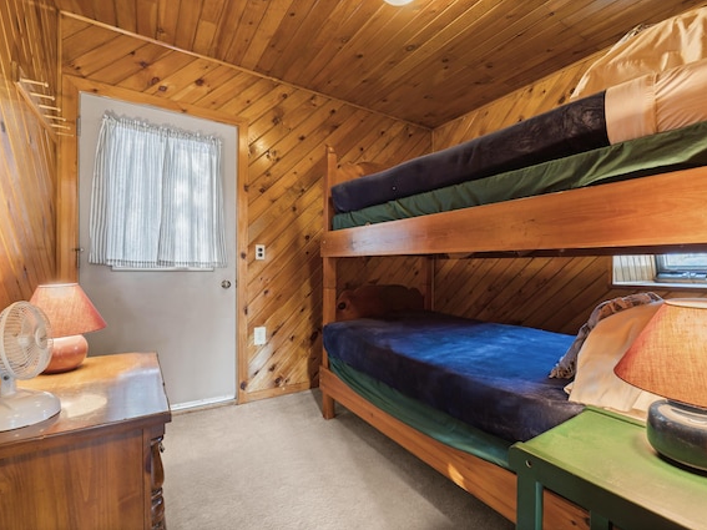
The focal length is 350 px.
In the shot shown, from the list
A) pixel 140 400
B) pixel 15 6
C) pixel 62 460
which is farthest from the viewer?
pixel 15 6

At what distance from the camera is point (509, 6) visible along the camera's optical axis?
1.96 m

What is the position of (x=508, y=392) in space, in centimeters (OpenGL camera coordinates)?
(51, -42, -113)

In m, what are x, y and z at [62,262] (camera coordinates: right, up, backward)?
(-1.68, 0.01, -2.07)

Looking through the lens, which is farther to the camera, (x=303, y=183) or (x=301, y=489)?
(x=303, y=183)

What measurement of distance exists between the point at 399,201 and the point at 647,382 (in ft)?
4.18

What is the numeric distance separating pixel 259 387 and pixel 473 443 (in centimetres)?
192

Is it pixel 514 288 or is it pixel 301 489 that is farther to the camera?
pixel 514 288

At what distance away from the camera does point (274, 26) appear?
217cm

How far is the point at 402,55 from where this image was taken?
96.5 inches

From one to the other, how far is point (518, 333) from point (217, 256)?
6.81ft

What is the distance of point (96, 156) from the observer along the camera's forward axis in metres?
2.19

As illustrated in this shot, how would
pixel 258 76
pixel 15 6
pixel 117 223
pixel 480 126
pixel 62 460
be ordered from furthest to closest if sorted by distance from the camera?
pixel 480 126, pixel 258 76, pixel 117 223, pixel 15 6, pixel 62 460

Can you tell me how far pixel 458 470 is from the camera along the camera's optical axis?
4.37 ft

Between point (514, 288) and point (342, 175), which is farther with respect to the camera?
point (514, 288)

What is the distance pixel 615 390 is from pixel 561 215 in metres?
0.54

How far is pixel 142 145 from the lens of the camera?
7.61 feet

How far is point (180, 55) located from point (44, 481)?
8.38 feet

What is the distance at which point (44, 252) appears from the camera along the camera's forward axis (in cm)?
177

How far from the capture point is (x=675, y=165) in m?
0.88

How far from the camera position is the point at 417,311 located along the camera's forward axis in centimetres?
278

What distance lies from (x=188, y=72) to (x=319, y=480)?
2.69m

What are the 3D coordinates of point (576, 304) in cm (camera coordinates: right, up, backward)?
(162, -29, -247)
